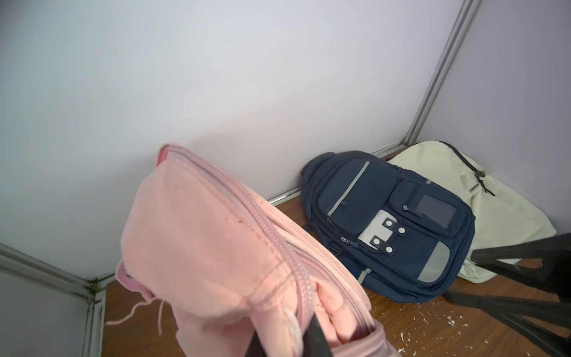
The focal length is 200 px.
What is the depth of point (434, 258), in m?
0.437
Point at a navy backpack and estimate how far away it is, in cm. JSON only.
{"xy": [393, 225], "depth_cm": 49.3}
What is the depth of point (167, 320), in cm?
46.8
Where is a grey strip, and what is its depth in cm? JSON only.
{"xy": [367, 162], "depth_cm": 59.4}
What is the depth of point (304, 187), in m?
0.608
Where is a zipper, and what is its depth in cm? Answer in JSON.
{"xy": [306, 284], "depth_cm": 7.5}
